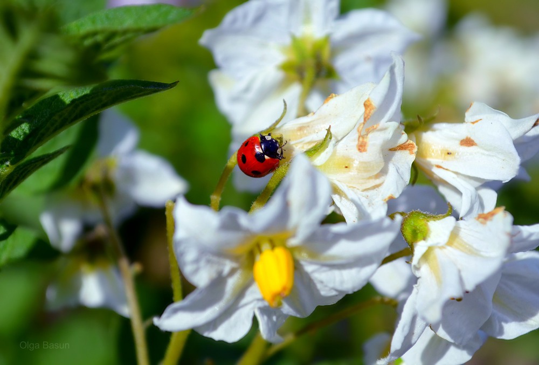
The white flower @ (270, 259) — real length?
(A) 3.3 centimetres
(B) 1.5 centimetres

(A)

Find the depth of the pointed green leaf @ (123, 24).
(A) 12.7 centimetres
(B) 7.3 centimetres

(A)

Looking at this photo, is the white blossom cluster @ (86, 214) or the green stalk @ (329, 321) farther from where the picture was taken?
(A) the green stalk
(B) the white blossom cluster

(B)

